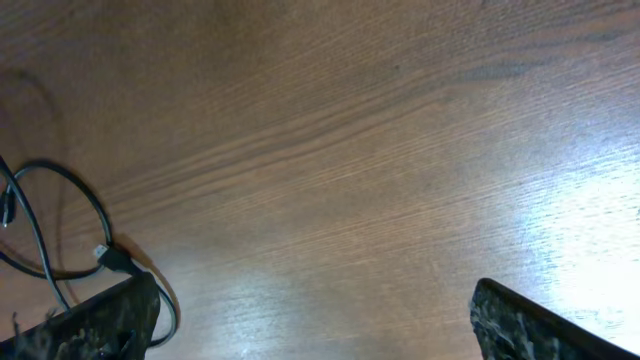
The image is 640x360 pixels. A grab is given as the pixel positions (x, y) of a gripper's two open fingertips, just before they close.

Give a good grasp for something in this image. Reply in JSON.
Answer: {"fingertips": [[107, 272], [128, 239]]}

